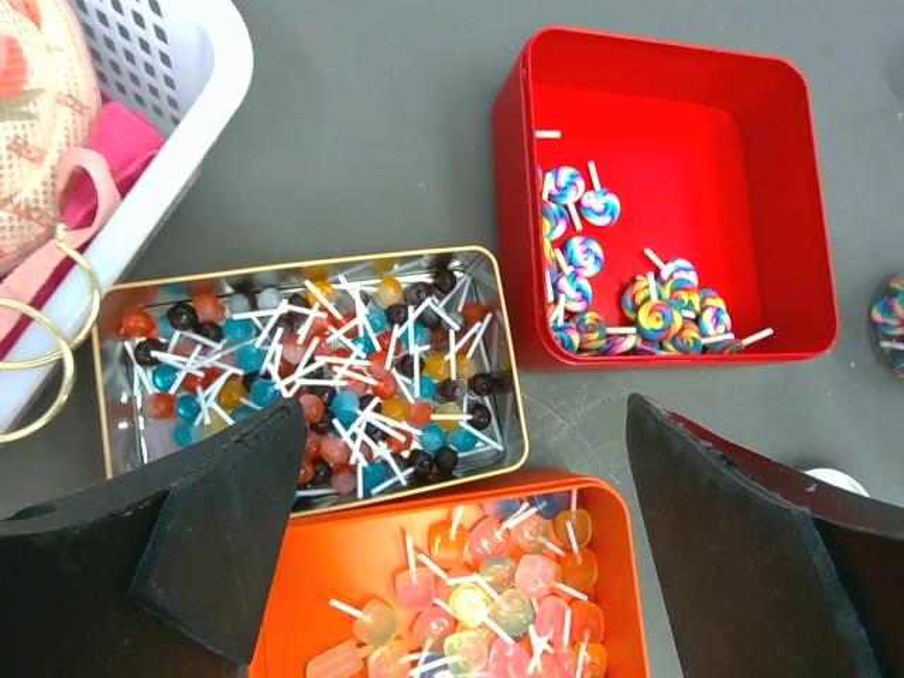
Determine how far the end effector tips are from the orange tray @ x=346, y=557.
Approximately 182 millimeters

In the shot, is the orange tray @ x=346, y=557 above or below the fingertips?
Below

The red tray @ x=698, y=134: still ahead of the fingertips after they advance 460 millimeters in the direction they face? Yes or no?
No

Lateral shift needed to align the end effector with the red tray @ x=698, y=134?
Right by 161 millimeters

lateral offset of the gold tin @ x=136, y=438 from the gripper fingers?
Left by 163 millimeters

